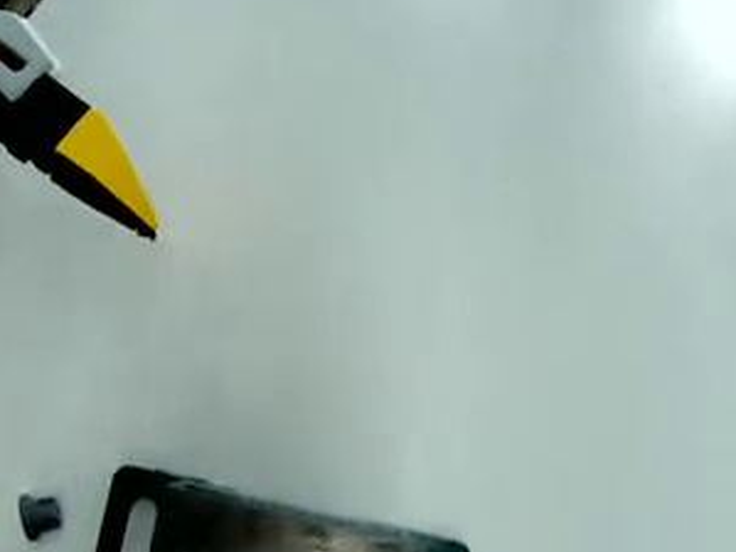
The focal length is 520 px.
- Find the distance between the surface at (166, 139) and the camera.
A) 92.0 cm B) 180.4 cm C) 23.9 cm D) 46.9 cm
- C
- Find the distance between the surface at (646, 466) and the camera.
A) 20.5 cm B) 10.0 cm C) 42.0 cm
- A
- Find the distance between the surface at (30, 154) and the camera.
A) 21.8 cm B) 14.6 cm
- B
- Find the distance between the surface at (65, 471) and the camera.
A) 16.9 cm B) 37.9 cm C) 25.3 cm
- A
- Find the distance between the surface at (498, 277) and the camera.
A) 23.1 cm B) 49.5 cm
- A
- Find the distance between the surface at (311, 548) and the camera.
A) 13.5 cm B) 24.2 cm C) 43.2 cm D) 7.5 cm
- A
